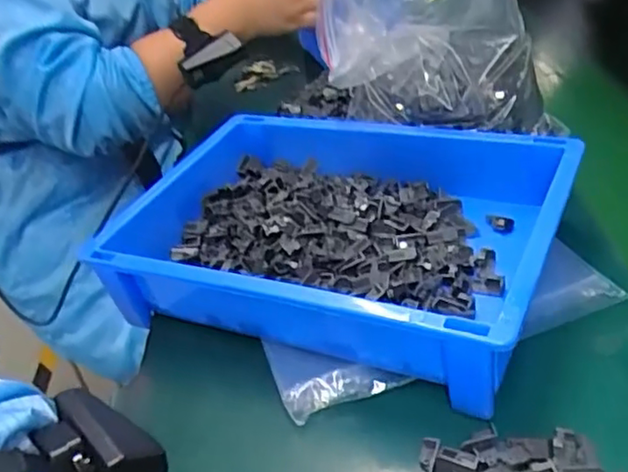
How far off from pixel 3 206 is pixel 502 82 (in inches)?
24.92

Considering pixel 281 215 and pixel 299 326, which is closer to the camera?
pixel 299 326

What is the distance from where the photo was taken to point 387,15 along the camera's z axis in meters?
0.609

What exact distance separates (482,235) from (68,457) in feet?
1.001

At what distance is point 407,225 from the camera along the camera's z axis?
456 mm

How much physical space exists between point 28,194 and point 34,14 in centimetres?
24.4

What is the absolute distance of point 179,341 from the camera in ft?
1.509

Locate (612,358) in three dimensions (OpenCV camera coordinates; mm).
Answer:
(177, 72, 362)

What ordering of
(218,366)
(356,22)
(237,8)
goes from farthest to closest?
(237,8) → (356,22) → (218,366)

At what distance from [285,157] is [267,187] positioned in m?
0.052

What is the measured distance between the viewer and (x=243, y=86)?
82.6cm

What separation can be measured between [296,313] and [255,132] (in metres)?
0.249

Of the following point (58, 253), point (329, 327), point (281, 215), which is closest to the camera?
point (329, 327)

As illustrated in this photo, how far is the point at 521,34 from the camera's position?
0.470 metres

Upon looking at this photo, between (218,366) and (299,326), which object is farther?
(218,366)

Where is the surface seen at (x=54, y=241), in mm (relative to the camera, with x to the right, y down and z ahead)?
(-325, 7, 801)

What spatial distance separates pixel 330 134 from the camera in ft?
1.748

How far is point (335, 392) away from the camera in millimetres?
381

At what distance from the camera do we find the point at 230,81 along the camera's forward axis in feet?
2.711

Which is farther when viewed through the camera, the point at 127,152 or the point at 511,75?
the point at 127,152

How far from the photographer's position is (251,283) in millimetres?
378

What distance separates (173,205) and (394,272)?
20.6cm

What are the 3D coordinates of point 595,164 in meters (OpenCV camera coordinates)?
(0.276, -0.070, 0.601)
